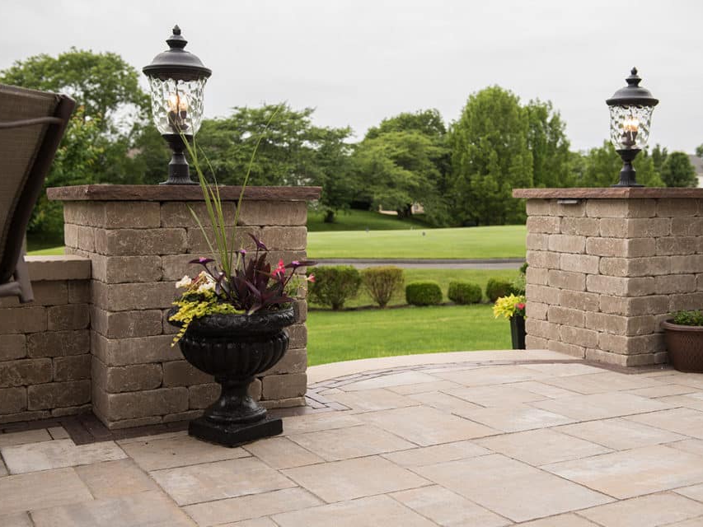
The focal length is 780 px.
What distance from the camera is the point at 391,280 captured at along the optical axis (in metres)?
14.4

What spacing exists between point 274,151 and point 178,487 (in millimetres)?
39402

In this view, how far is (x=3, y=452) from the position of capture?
3.77 m

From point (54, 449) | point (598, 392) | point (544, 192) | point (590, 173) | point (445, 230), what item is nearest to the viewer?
point (54, 449)

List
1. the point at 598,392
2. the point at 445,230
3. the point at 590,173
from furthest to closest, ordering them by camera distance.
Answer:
the point at 590,173 → the point at 445,230 → the point at 598,392

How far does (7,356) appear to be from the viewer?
4226 millimetres

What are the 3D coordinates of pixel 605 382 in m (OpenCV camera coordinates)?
(1.72, 0.81, 5.30)

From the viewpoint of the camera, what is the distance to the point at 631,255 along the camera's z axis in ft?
18.7

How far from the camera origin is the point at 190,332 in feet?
12.8

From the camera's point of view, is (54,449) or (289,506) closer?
(289,506)

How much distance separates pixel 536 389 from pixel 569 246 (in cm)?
164

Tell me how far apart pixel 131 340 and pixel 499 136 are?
153 ft

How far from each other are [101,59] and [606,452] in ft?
120

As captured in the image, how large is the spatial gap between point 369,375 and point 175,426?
1618mm

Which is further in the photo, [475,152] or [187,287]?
[475,152]

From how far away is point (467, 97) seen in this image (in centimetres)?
5232

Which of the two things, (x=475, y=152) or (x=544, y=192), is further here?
(x=475, y=152)

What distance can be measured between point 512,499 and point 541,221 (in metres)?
3.73

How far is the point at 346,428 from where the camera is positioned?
13.7ft

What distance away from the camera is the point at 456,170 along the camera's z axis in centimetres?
4948

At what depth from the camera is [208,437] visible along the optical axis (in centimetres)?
396

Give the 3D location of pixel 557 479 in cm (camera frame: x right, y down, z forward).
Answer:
(88, 93, 335)

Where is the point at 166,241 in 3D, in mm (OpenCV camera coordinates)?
(-995, -118, 4231)
